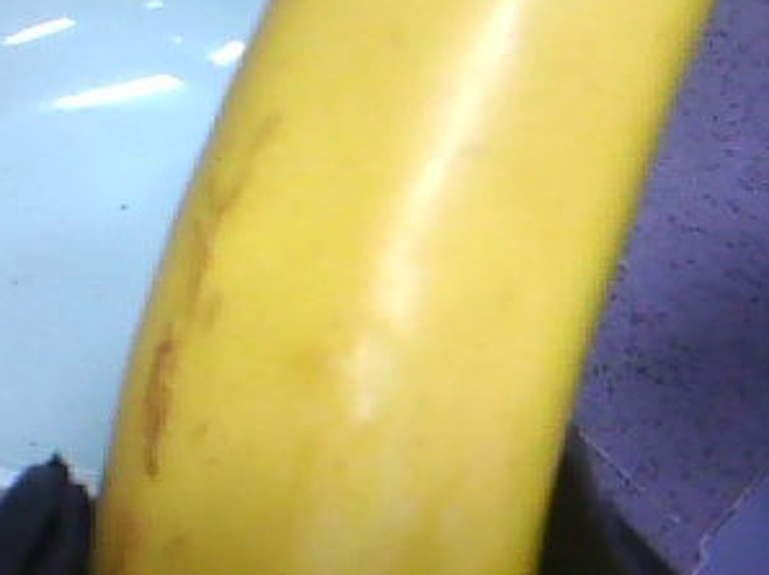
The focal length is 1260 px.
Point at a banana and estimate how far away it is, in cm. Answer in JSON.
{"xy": [411, 202], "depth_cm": 9.9}
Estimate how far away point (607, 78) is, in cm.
10.5
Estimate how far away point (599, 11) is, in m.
0.104
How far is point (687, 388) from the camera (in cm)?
35.0
